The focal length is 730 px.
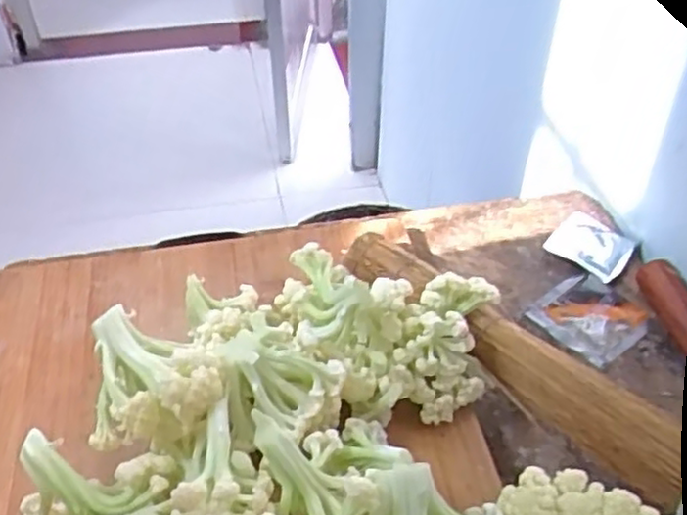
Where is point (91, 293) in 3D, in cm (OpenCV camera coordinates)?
(-21.0, 3.0, 61.0)

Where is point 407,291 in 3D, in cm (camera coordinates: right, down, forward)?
(4.4, 2.3, 50.2)

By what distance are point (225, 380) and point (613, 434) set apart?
0.251 m

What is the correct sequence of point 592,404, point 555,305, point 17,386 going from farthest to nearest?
point 555,305
point 17,386
point 592,404

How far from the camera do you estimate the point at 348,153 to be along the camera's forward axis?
75.65 inches

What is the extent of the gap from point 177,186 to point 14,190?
1.732 ft

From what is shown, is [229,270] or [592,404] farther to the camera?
[229,270]

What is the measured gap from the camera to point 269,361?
45.5 cm

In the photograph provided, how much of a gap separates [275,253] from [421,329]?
0.199m

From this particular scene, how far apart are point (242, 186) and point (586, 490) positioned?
5.611ft

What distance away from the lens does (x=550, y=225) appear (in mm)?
695

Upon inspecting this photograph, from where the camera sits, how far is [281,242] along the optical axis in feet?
2.140

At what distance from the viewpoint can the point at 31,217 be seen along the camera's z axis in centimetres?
205.1

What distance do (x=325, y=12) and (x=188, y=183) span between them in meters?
0.913

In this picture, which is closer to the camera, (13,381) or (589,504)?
(589,504)

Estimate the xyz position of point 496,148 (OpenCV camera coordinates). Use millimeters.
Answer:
(412, -294, 1968)

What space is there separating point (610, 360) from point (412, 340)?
0.188 metres

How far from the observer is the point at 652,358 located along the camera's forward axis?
583 millimetres

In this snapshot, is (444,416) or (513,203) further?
(513,203)

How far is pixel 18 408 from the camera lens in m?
0.522

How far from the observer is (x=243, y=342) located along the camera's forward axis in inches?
18.20

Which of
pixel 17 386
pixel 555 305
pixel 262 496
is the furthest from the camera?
pixel 555 305

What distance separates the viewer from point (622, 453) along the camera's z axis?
1.533 ft
